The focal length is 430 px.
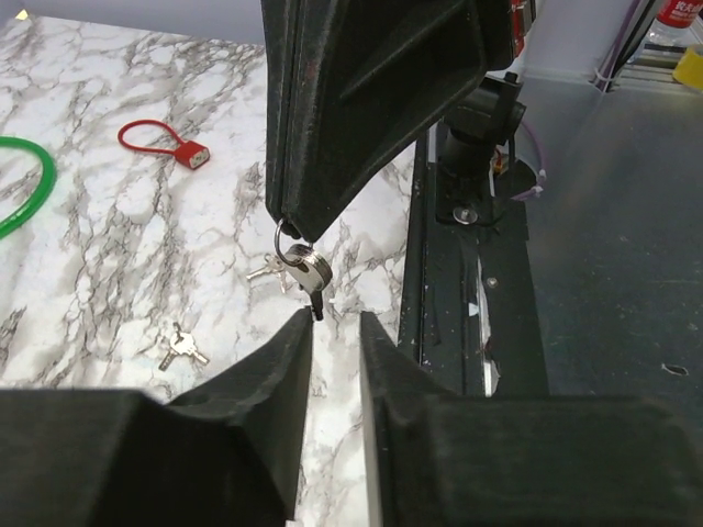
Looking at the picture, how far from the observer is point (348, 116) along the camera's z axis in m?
0.114

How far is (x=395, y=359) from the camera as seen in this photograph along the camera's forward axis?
3.92 inches

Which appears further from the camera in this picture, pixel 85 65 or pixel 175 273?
pixel 85 65

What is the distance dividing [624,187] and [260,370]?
0.648 meters

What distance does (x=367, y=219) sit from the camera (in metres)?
0.527

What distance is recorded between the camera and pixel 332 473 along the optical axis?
35.9 centimetres

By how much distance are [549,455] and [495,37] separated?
0.131 m

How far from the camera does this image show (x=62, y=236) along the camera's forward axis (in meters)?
0.483

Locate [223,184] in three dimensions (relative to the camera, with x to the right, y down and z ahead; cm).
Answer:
(-16.6, -10.6, 54.4)

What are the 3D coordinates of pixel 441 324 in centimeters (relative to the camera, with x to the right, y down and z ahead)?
(9.0, 5.8, 45.0)

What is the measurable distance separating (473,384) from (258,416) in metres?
0.383

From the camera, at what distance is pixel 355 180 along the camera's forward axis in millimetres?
123

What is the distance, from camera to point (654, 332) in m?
0.458

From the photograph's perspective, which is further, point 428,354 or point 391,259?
point 391,259

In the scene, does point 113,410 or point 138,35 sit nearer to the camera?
point 113,410

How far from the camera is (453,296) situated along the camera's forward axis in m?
0.469

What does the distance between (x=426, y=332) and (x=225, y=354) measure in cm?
20.2
